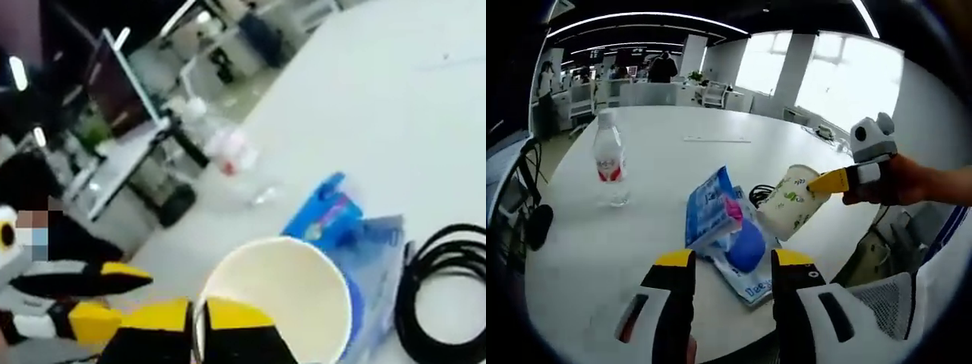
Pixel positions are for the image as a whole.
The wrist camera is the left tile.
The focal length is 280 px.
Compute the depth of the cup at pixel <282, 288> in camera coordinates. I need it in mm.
115
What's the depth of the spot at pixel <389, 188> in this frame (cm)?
28.1
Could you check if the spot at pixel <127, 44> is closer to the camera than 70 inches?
no
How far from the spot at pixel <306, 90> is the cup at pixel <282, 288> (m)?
0.572
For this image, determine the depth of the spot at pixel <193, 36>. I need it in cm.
406.8
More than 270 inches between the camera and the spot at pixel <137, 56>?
no
